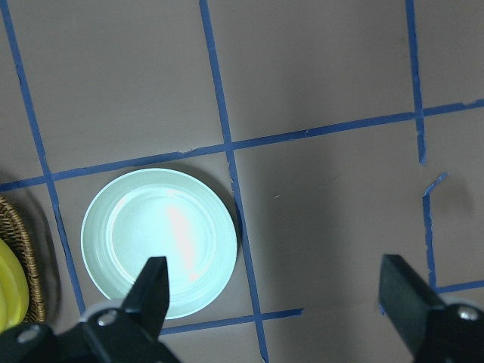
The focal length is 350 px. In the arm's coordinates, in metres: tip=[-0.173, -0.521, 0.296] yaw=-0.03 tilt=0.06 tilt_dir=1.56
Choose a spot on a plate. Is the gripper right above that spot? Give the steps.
Plate: pixel (152, 212)
Where the gripper would land: (262, 177)
Gap right in the image ≈ -0.143 m
Gap up in the image ≈ -0.044 m
Image right, in the arm's axes = (cos(yaw), sin(yaw)) = (cos(-0.03), sin(-0.03)) = (1.000, -0.030)
Image up, in the arm's axes = (-sin(yaw), cos(yaw)) = (0.030, 1.000)
Move = gap right · image right + gap up · image up = -0.143 · (1.000, -0.030) + (-0.044) · (0.030, 1.000) = (-0.144, -0.040) m
Target = tip + move = (-0.173, -0.521) + (-0.144, -0.040) = (-0.317, -0.561) m
Length of the move = √((-0.144)² + (-0.040)²) = 0.149 m
Lined up (within 0.02 m)? 0.149 ≥ 0.02, so no
